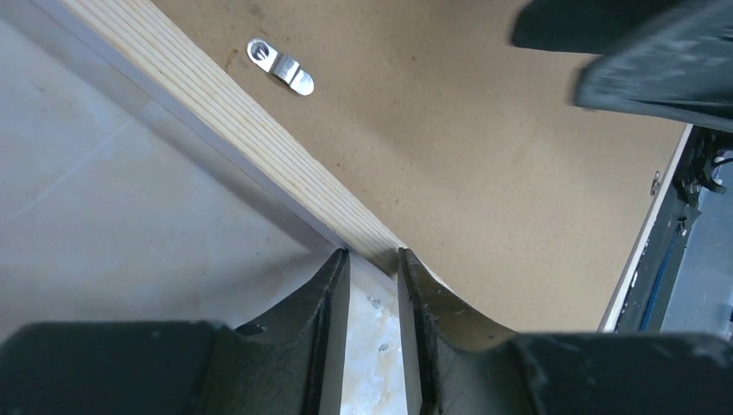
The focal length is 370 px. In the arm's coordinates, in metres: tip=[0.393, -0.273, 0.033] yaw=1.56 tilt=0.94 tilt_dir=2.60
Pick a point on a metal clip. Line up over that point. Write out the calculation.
Metal clip: at (276, 62)
Where the gripper would land: (372, 255)
Offset right in the picture ≈ -0.037 m
Offset up in the picture ≈ 0.070 m
Picture right, in the arm's axes = (cos(yaw), sin(yaw)) = (cos(1.56), sin(1.56)) = (0.011, 1.000)
Picture up, in the arm's axes = (-sin(yaw), cos(yaw)) = (-1.000, 0.011)
Move = offset right × picture right + offset up × picture up = -0.037 × (0.011, 1.000) + 0.070 × (-1.000, 0.011) = (-0.070, -0.036) m
Target = tip + move = (0.393, -0.273) + (-0.070, -0.036) = (0.323, -0.309) m
Length of the move = √((-0.070)² + (-0.036)²) = 0.079 m
Already lined up (within 0.02 m)? 0.079 ≥ 0.02, so no
